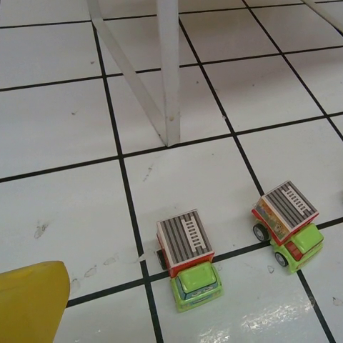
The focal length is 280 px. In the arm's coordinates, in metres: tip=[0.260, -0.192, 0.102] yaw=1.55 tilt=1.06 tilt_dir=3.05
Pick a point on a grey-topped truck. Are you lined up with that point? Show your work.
Grey-topped truck: pixel (189, 259)
Where the gripper would land if lowered straight down: (188, 315)
Offset right in the picture ≈ -0.003 m
Offset up in the picture ≈ 0.023 m
Picture right, in the arm's axes = (cos(yaw), sin(yaw)) = (cos(1.55), sin(1.55)) = (0.021, 1.000)
Picture up, in the arm's axes = (-sin(yaw), cos(yaw)) = (-1.000, 0.021)
Move = offset right × picture right + offset up × picture up = -0.003 × (0.021, 1.000) + 0.023 × (-1.000, 0.021) = (-0.023, -0.003) m
Target = tip + move = (0.260, -0.192) + (-0.023, -0.003) = (0.237, -0.195) m
Distance to move = √((-0.023)² + (-0.003)²) = 0.023 m
Lined up (within 0.02 m)? 0.023 ≥ 0.02, so no
